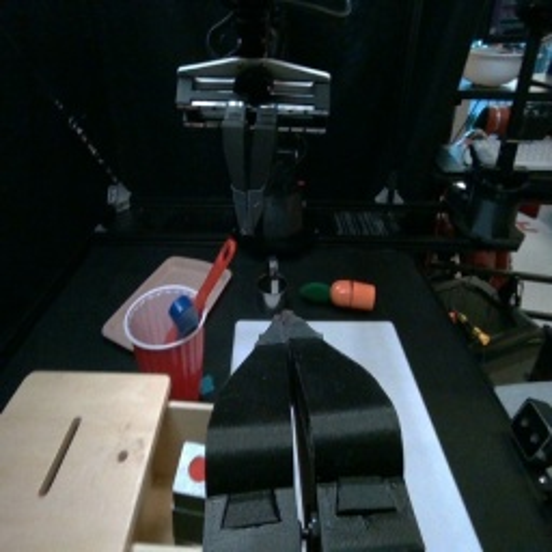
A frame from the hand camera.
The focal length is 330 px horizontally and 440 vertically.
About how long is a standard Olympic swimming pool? An Olympic swimming pool is 50 metres long.
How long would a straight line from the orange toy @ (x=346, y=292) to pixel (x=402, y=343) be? That's roughly 10.8 centimeters.
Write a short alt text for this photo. A black robot gripper reaches over a dark table holding a red cup, a wooden box and a toy carrot.
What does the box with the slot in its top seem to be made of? Light-coloured wood
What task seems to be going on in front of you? Tabletop object handling, though nothing is clearly being held yet
